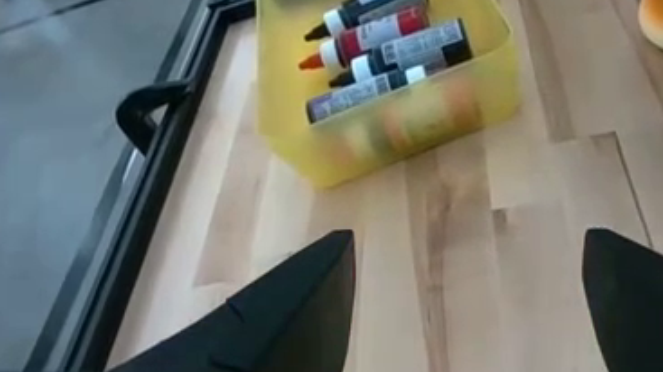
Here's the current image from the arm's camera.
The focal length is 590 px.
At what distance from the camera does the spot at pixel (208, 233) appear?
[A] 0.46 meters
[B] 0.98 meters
[A]
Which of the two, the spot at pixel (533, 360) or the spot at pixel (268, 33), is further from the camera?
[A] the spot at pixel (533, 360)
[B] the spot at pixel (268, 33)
[B]
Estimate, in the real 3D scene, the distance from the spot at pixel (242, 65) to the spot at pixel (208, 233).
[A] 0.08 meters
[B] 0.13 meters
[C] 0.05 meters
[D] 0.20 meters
[D]
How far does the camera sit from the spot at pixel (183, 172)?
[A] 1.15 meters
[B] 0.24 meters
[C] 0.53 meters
[C]
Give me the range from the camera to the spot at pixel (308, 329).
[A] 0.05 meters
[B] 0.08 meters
[B]
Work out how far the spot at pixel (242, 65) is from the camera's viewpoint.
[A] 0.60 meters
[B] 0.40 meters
[A]
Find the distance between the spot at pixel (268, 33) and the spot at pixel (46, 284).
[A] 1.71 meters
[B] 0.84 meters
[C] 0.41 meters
[A]
